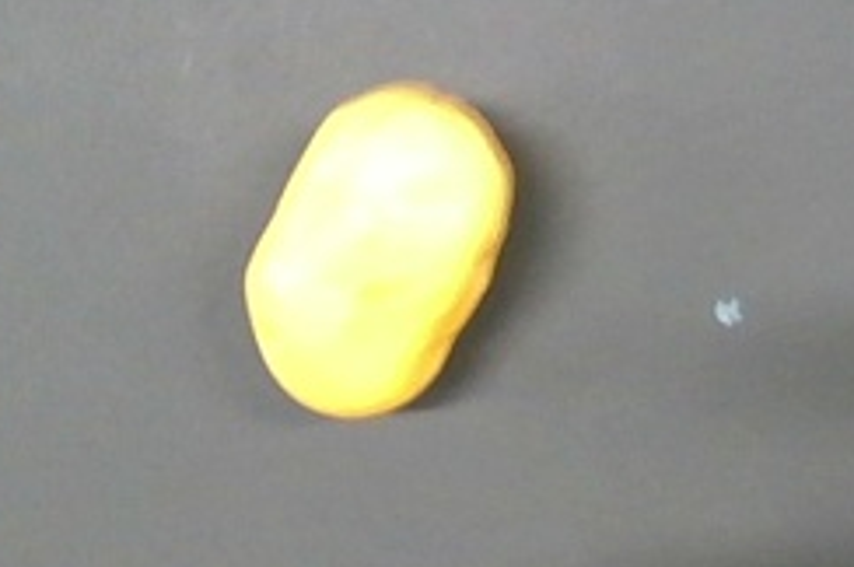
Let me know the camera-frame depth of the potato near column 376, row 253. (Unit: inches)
13.9 inches.
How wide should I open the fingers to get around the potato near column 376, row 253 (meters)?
0.058 meters.
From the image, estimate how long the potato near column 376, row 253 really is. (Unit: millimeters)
92 millimeters.
